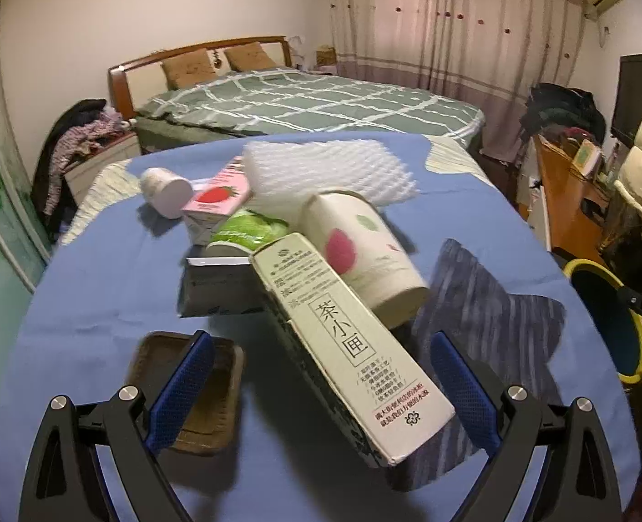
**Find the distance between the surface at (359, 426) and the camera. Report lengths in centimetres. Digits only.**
8.4

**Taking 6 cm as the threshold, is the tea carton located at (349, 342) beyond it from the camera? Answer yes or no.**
Yes

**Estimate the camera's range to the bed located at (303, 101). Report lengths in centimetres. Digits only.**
145.5

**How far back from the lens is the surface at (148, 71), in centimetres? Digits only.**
150.5

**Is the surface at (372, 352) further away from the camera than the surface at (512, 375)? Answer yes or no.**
No

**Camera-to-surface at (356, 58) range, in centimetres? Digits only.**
266.6

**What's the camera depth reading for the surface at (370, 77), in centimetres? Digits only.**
272.7

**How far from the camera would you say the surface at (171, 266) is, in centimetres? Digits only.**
23.0

